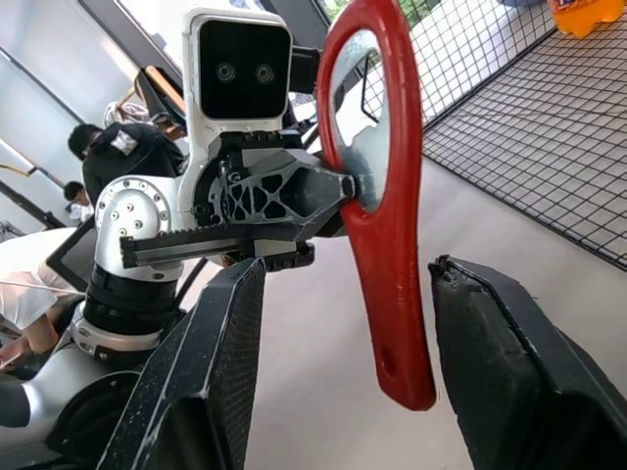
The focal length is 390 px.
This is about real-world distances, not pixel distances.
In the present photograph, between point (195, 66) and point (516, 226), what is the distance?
0.236 m

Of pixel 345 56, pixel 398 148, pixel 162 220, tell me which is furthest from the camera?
pixel 162 220

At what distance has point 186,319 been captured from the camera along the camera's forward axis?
7.2cm

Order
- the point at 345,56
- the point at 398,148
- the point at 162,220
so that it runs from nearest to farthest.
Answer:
the point at 398,148
the point at 345,56
the point at 162,220

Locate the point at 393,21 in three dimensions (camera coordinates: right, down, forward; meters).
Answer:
(0.017, -0.043, 0.077)

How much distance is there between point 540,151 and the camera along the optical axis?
306 mm

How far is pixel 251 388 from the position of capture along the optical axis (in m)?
0.081

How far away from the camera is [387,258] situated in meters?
0.084

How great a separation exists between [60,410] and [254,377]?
25.1cm

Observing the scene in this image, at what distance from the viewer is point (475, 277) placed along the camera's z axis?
0.275ft

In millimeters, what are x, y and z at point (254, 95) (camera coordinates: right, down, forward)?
(-26, -65, 181)

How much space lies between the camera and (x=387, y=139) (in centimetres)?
8.6

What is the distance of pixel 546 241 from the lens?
0.253 meters

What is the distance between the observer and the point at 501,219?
288mm

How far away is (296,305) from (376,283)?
0.938 feet

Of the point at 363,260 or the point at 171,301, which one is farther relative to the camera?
the point at 171,301

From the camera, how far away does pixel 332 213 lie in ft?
0.338

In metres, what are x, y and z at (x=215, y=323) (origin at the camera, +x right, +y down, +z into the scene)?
(-0.017, 0.016, 0.070)

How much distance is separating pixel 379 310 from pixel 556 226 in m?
0.220

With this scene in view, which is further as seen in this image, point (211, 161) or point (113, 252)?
point (113, 252)

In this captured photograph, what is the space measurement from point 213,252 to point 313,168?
0.251 ft

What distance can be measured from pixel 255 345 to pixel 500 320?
52 mm

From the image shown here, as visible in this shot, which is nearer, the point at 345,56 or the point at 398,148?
the point at 398,148
